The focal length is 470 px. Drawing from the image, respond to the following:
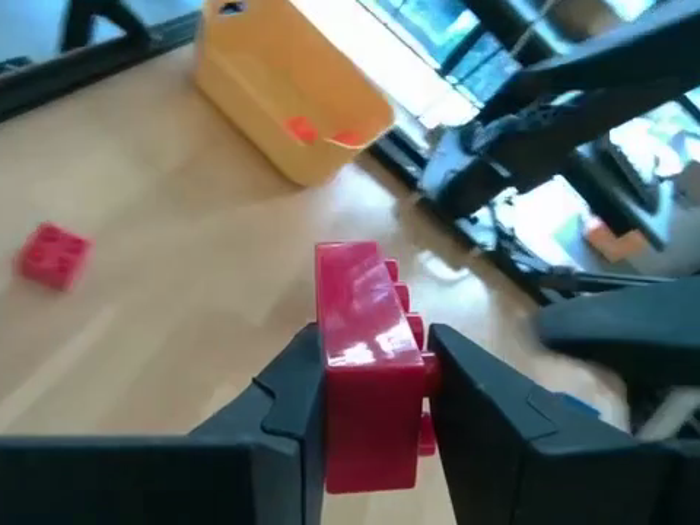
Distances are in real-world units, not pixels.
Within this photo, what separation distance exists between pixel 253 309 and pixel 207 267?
0.05 metres

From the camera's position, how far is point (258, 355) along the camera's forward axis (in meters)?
0.36

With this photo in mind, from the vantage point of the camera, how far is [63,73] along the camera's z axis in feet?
1.23

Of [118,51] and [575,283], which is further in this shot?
[575,283]

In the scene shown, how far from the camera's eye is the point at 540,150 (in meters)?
0.51

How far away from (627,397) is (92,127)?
29.24 inches

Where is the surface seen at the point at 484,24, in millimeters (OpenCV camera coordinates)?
(257, -455, 911)

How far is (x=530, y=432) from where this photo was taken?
0.06 meters

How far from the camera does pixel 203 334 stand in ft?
1.14

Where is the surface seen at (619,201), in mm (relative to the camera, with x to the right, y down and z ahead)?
(546, -122, 973)

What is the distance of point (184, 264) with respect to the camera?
1.201 ft

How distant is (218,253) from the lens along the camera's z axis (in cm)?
39.1

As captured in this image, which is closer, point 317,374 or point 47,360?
point 317,374

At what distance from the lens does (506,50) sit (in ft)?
2.96

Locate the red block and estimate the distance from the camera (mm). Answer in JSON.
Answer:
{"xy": [365, 358], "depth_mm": 97}

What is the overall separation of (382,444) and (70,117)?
0.39 m

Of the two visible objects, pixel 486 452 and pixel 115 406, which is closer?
pixel 486 452

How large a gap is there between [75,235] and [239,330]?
5.26 inches
